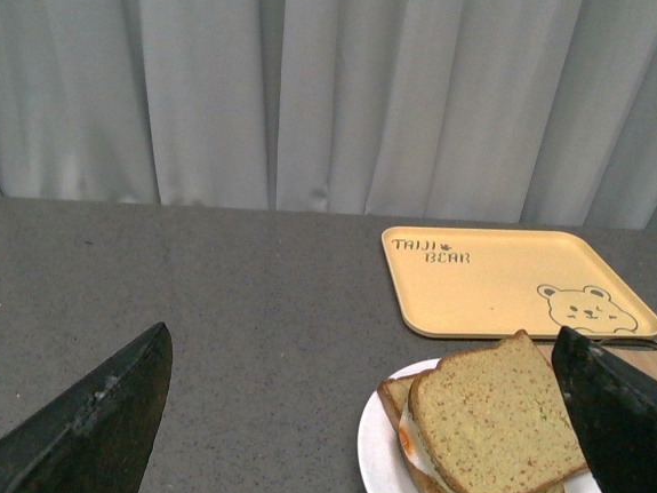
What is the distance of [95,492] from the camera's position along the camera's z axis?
0.070 meters

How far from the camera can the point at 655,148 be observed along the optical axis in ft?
2.310

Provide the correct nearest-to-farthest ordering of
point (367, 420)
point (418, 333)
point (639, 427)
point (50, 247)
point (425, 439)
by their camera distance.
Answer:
point (639, 427) → point (425, 439) → point (367, 420) → point (418, 333) → point (50, 247)

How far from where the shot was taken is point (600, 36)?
2.027ft

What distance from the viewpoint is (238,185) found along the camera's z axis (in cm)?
71.7

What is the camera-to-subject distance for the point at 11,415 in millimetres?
388

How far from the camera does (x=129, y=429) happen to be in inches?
3.12

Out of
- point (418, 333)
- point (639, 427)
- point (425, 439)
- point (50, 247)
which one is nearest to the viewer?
point (639, 427)

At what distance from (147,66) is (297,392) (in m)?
0.474

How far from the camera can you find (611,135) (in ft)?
2.220

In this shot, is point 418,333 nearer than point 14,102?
Yes

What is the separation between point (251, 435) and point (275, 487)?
0.053 metres

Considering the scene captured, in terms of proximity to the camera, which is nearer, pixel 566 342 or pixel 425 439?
pixel 566 342

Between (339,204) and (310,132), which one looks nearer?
(310,132)

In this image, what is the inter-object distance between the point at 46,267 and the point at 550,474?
0.594 meters

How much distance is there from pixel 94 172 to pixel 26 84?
0.479ft

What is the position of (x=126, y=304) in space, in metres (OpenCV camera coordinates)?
(-0.236, 0.068, 0.524)

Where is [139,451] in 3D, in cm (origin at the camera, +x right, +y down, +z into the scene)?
(-3.5, 3.8, 8.3)

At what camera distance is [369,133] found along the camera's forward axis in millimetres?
674

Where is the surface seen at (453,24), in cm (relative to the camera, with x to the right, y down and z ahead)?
(15.7, -28.0, 58.1)

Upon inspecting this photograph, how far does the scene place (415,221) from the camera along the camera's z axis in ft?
2.414

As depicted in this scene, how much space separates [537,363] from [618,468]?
0.336 meters

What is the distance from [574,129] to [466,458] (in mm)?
556
